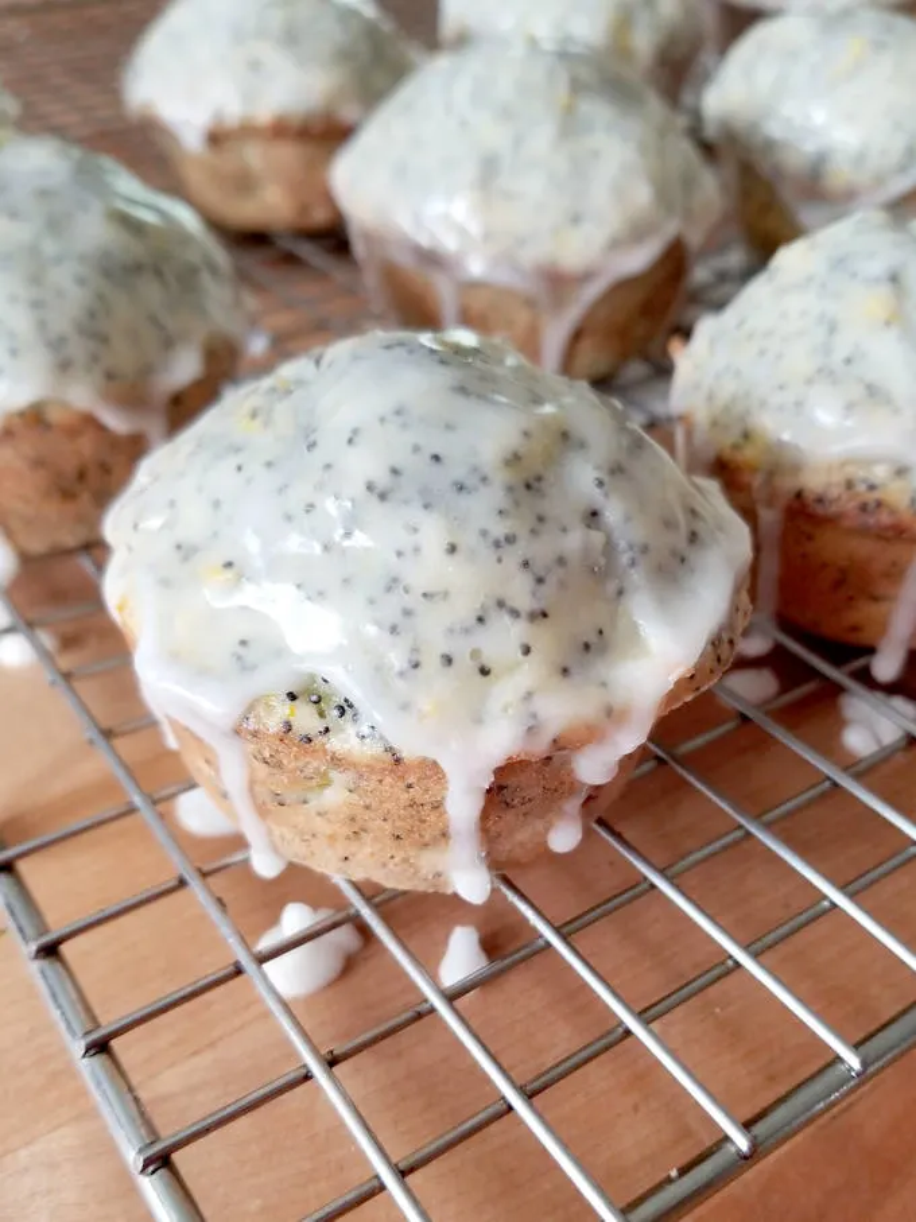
Q1. teleop here, will the glazed muffin seen at [418, 606] fit between the pads at 10 cm open? Write 1 for yes and 0 for no.
A1. 1

